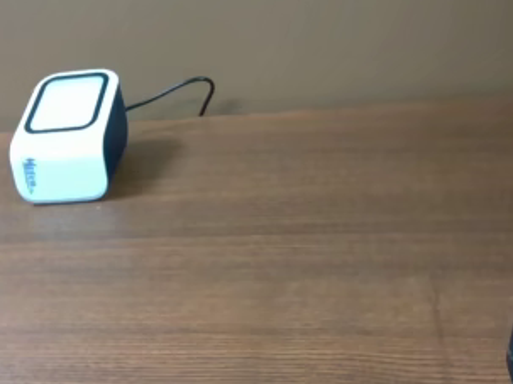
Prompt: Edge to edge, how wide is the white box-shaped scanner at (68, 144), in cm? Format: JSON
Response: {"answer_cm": 10.1}

